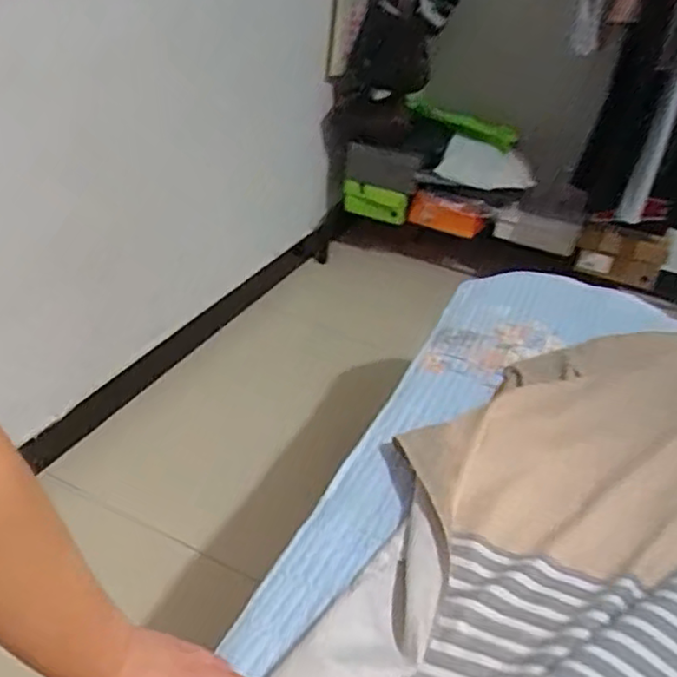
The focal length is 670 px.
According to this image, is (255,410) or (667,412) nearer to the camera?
(667,412)

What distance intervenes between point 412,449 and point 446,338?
278mm

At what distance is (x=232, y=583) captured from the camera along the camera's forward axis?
1188mm

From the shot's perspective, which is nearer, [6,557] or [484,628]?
[6,557]

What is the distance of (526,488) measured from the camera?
2.646ft

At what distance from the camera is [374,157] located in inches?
71.73

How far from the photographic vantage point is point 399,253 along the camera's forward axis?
2.007 metres

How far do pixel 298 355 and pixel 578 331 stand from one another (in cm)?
94.9

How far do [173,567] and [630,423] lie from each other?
32.28 inches

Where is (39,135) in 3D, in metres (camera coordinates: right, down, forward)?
(-0.711, -0.482, 1.583)

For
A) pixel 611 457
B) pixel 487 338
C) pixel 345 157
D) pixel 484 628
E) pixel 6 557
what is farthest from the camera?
pixel 345 157

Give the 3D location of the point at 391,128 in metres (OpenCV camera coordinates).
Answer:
(0.141, -0.563, 1.788)

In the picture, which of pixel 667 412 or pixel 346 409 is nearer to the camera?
pixel 667 412

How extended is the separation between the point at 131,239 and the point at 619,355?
51.91 inches

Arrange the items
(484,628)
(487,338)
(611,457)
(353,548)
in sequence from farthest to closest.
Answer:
1. (487,338)
2. (611,457)
3. (353,548)
4. (484,628)

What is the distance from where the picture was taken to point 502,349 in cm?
104.6

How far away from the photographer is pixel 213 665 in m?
0.529

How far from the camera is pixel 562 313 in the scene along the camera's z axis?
3.658ft

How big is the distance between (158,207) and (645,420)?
4.425 ft

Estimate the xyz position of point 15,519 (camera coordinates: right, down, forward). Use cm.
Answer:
(-18.2, 10.2, 37.5)

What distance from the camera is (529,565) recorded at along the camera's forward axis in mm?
711

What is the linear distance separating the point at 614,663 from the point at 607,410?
1.306 ft

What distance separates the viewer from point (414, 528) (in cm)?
73.7
